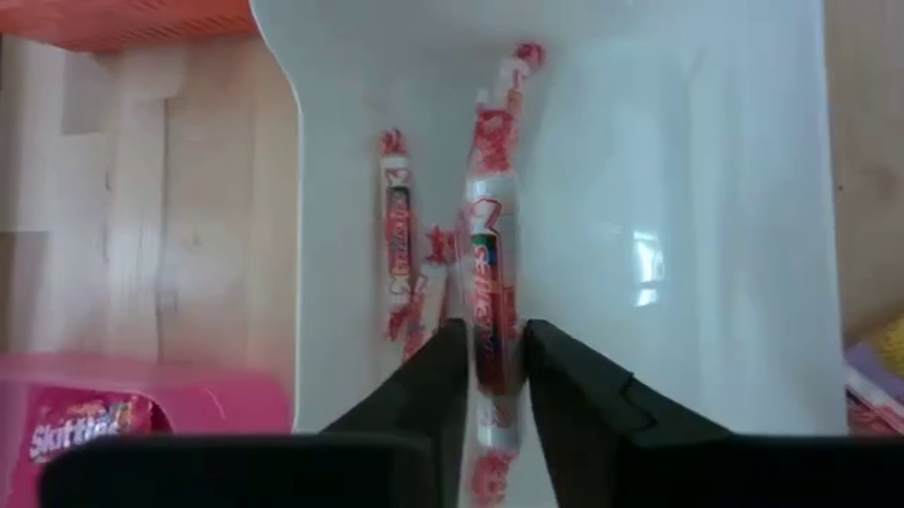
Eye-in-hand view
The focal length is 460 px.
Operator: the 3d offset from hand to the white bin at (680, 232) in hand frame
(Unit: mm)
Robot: right: 70 mm, then up: 8 mm, then forward: 60 mm
